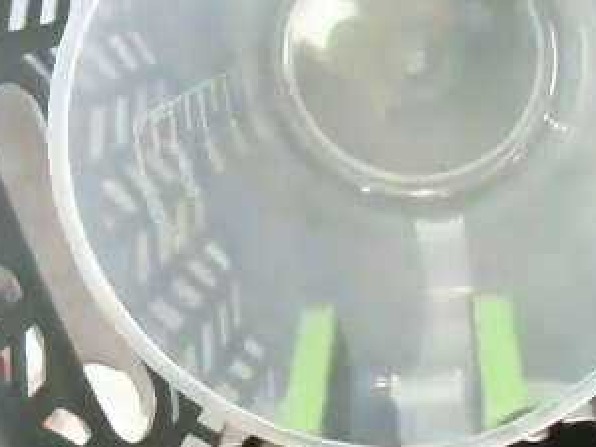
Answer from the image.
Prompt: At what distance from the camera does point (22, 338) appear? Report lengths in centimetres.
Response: Depth: 13.2 centimetres.

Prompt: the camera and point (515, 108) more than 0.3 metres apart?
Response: nope

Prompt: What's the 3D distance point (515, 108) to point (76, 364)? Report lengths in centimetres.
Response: I get 13.0 centimetres.

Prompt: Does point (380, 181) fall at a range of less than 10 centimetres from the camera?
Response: nope

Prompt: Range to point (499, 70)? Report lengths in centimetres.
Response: Estimated at 18.7 centimetres.

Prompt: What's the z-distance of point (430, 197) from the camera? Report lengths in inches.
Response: Approximately 7.8 inches.

